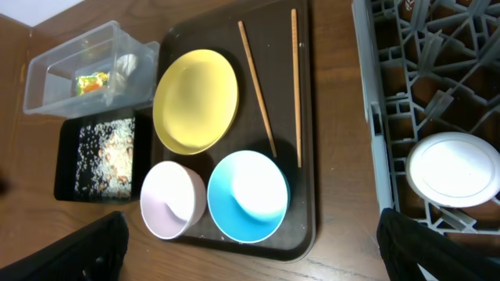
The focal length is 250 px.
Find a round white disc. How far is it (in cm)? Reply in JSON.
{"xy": [452, 168], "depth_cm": 19.1}
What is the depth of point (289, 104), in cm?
36.7
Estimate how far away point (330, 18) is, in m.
0.356
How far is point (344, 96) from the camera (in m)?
0.335
